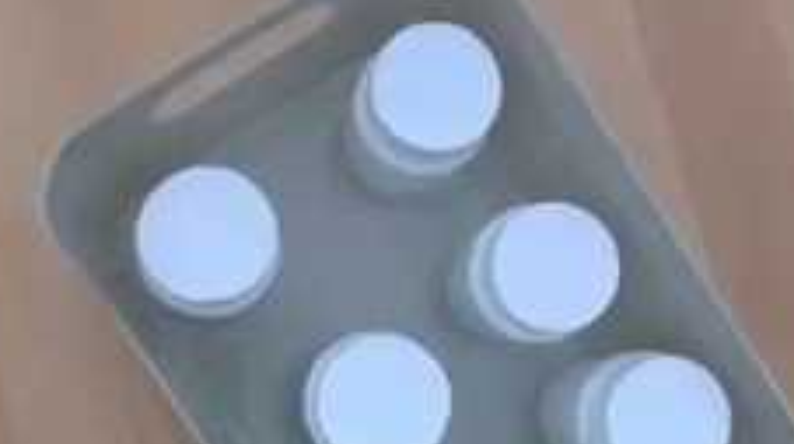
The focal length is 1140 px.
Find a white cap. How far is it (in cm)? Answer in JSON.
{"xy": [376, 389], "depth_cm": 30.1}
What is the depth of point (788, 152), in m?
0.399
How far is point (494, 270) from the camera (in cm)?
30.6
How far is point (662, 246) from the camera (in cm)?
30.7
